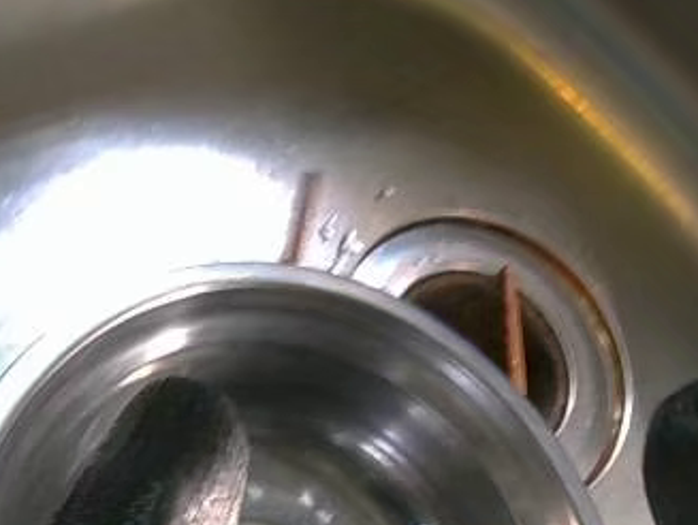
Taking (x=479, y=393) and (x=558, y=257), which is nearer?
(x=479, y=393)

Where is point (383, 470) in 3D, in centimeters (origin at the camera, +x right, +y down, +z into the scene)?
(0.8, 5.2, 21.3)

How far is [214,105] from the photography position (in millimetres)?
276

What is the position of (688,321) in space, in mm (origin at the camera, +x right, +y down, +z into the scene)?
(124, 22, 312)

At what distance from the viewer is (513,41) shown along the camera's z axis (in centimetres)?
32.6

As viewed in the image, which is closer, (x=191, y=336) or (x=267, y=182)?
(x=191, y=336)

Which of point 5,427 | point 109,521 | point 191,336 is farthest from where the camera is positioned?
point 191,336

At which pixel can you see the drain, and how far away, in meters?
(502, 331), 0.287 meters

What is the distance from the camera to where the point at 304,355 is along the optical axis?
19.7cm

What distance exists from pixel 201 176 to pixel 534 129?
127mm

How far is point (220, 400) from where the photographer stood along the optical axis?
0.10m

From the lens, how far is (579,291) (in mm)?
305

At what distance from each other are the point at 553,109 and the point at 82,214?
17.5cm

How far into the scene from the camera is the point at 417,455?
0.690ft

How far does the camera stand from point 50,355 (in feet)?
0.50

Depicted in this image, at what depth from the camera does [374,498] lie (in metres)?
0.21

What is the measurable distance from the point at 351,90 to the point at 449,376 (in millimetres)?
131

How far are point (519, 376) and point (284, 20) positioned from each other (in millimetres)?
141
